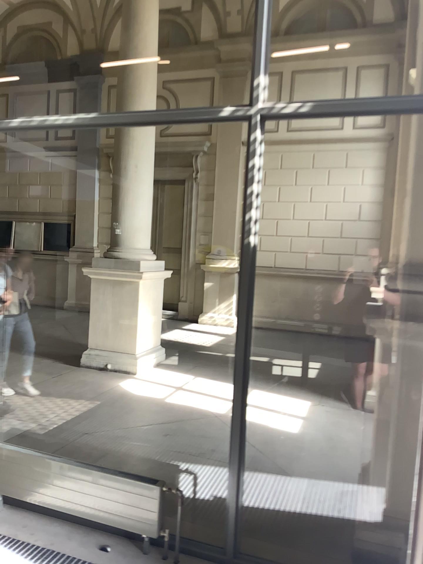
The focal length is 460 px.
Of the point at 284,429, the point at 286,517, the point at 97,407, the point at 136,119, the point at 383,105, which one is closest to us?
the point at 383,105

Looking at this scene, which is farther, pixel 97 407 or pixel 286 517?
pixel 97 407

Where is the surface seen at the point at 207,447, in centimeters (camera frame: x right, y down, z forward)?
(-3, 141, 384)

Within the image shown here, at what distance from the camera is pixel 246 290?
7.67 ft

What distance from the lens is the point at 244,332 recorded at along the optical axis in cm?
233

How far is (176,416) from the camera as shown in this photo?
177 inches

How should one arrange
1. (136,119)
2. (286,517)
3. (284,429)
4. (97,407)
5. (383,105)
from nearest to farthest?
(383,105) → (136,119) → (286,517) → (284,429) → (97,407)

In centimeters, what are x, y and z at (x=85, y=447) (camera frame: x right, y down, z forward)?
(-99, 136, 369)

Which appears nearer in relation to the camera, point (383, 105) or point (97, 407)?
point (383, 105)

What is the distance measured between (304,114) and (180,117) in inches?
28.3

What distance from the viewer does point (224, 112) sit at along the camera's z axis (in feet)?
7.98

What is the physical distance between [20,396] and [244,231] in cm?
356

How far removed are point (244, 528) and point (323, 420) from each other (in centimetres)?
202

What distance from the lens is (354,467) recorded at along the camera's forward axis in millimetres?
3643

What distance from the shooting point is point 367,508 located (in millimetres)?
2613

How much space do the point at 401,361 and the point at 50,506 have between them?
6.98 feet

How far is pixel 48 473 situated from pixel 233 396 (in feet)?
3.90

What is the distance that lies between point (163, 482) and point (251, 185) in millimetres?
2105

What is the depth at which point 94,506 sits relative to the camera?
2.55 metres

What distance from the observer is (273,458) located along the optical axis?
12.1ft

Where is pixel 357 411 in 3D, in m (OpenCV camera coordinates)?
(1.53, 1.42, 4.85)

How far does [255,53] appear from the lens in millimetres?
2350
